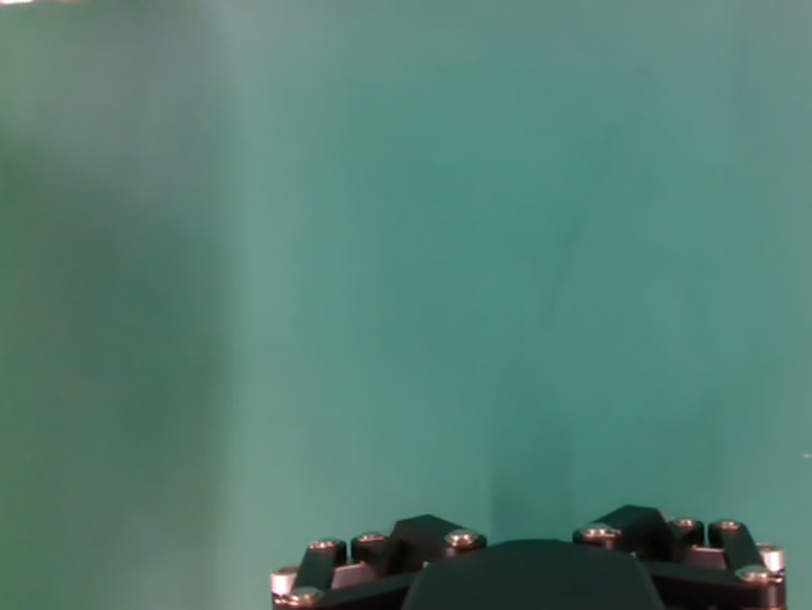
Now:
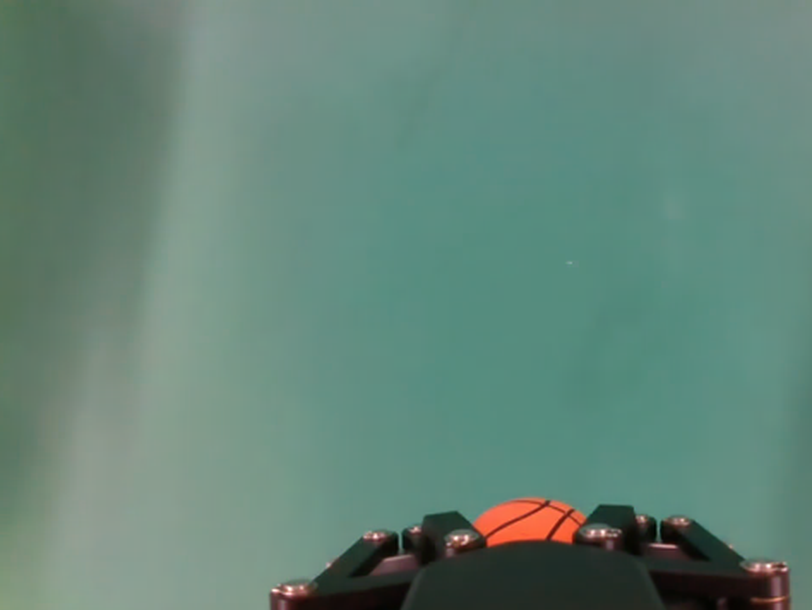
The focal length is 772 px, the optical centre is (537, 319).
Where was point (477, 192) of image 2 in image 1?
[659, 377]
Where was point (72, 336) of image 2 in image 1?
out of view
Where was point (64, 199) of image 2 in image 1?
[116, 499]
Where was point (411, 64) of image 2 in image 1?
[537, 223]
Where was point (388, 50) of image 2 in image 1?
[502, 212]
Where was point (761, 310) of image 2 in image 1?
out of view
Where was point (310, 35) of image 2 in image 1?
[398, 215]
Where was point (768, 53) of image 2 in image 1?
out of view
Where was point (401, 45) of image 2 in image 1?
[519, 201]
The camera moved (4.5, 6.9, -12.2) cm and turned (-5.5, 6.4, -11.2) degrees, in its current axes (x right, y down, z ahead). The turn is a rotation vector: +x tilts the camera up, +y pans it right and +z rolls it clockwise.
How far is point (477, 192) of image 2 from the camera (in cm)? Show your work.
Match in image 1: (659, 377)
Lens distortion: small
Without the rotation = (659, 377) rotated by (5.5, -6.4, 11.2) degrees = (566, 317)
Shift in y = 317 - 192 = 125 px
Pixels from centre = 317 - 319 = -2 px
Depth = (focal length · move down - pixels from centre · move ahead) / shift = (772 · 6.9 - (-2) · (-12.2)) / 125 = (5326.8 - 24.4) / 125 = 5302.4 / 125 = 42.4 cm
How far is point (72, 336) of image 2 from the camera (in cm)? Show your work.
Match in image 1: out of view, so can't triangulate
Depth ≈ 41.4 cm
